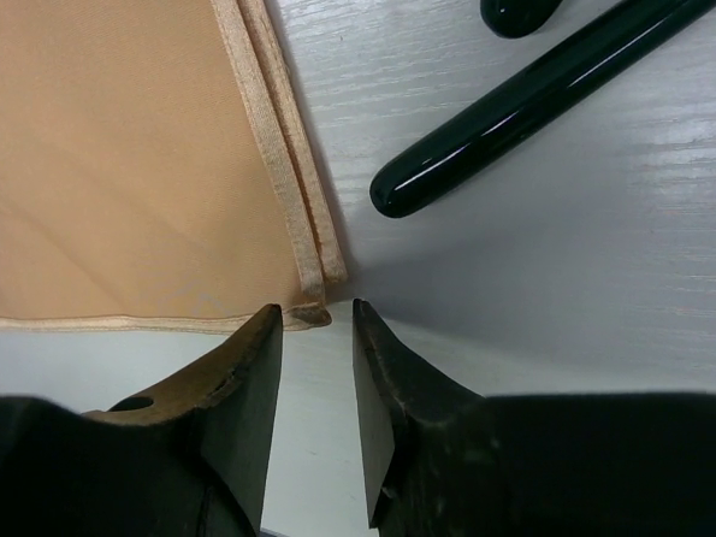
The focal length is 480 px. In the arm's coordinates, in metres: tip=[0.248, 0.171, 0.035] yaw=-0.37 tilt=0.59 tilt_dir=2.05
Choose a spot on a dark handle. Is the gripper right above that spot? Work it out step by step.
Dark handle: pixel (639, 24)
Where the gripper would land: (326, 302)
Gap right in the image ≈ 0.068 m
Gap up in the image ≈ 0.083 m
Image right, in the arm's axes = (cos(yaw), sin(yaw)) = (cos(-0.37), sin(-0.37)) = (0.932, -0.362)
Image up, in the arm's axes = (-sin(yaw), cos(yaw)) = (0.362, 0.932)
Move = gap right · image right + gap up · image up = 0.068 · (0.932, -0.362) + 0.083 · (0.362, 0.932) = (0.093, 0.053) m
Target = tip + move = (0.248, 0.171) + (0.093, 0.053) = (0.341, 0.224) m
Distance to move = √(0.093² + 0.053²) = 0.107 m
Lined up (within 0.02 m)? 0.107 ≥ 0.02, so no
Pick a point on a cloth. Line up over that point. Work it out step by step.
Cloth: pixel (134, 184)
Where the gripper would land: (326, 302)
Gap right in the image ≈ -0.074 m
Gap up in the image ≈ 0.030 m
Image right, in the arm's axes = (cos(yaw), sin(yaw)) = (cos(-0.37), sin(-0.37)) = (0.932, -0.362)
Image up, in the arm's axes = (-sin(yaw), cos(yaw)) = (0.362, 0.932)
Move = gap right · image right + gap up · image up = -0.074 · (0.932, -0.362) + 0.030 · (0.362, 0.932) = (-0.058, 0.055) m
Target = tip + move = (0.248, 0.171) + (-0.058, 0.055) = (0.190, 0.226) m
Distance to move = √((-0.058)² + 0.055²) = 0.080 m
Lined up before moving (within 0.02 m)? 0.080 ≥ 0.02, so no
